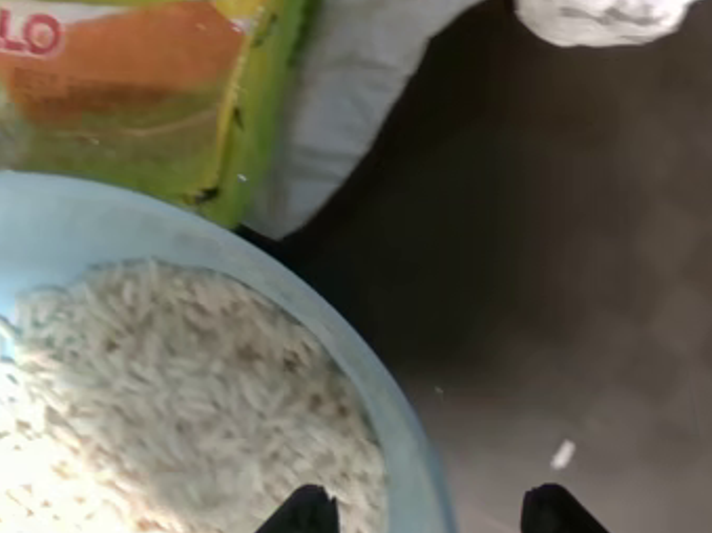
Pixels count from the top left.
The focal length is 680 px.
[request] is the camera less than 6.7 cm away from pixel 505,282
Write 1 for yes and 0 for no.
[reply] 0
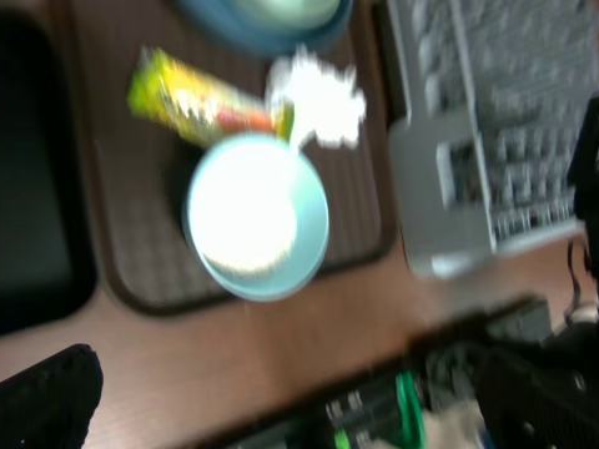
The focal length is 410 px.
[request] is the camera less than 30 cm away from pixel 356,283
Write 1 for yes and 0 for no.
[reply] 0
